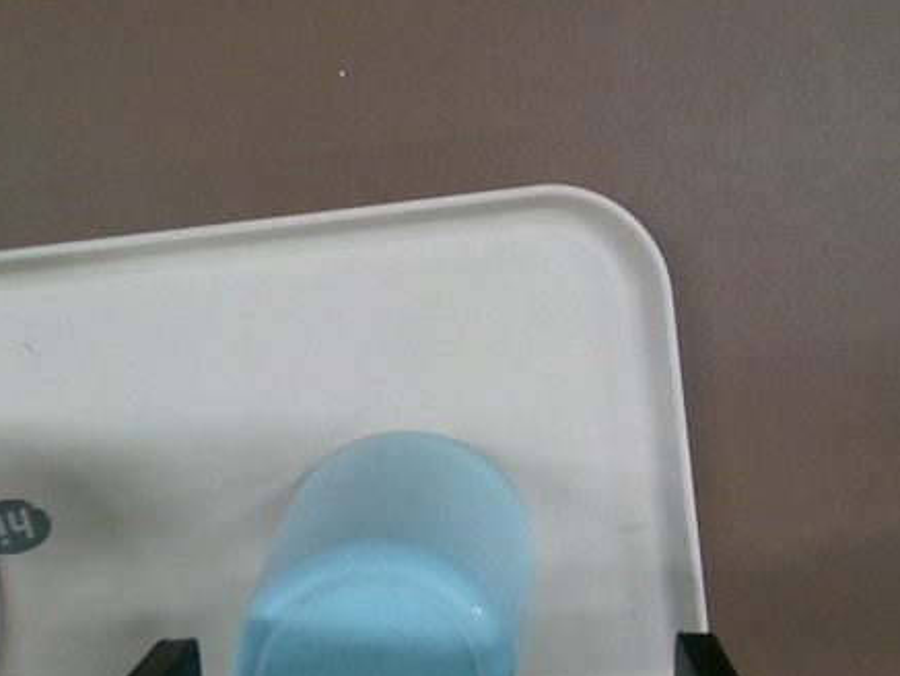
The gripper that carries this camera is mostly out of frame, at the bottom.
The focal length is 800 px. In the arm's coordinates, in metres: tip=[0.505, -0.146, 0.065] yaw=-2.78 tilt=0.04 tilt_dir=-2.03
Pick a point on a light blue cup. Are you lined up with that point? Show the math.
Light blue cup: at (384, 623)
Going straight down, the gripper lands at: (442, 651)
Offset right in the picture ≈ -0.011 m
Offset up in the picture ≈ 0.012 m
Picture right, in the arm's axes = (cos(yaw), sin(yaw)) = (cos(-2.78), sin(-2.78)) = (-0.935, -0.354)
Picture up, in the arm's axes = (-sin(yaw), cos(yaw)) = (0.354, -0.935)
Move = offset right × picture right + offset up × picture up = -0.011 × (-0.935, -0.354) + 0.012 × (0.354, -0.935) = (0.015, -0.007) m
Goal = tip + move = (0.505, -0.146) + (0.015, -0.007) = (0.520, -0.153) m
Length of the move = √(0.015² + (-0.007)²) = 0.017 m
Lined up (within 0.02 m)? 0.017 < 0.02, so yes
